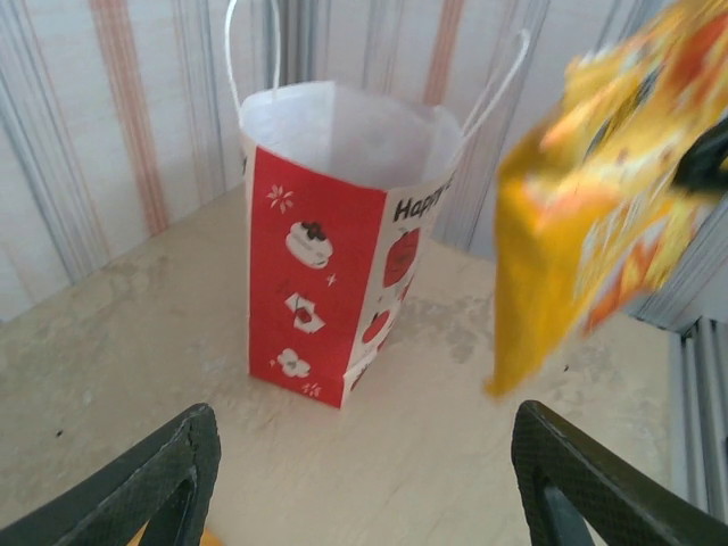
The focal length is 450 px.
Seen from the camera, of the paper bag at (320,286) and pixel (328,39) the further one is pixel (328,39).
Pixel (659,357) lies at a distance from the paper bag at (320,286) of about nineteen inches.
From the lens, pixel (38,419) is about seventeen inches away.
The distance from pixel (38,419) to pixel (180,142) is fifteen inches.
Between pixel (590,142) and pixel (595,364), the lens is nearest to pixel (590,142).
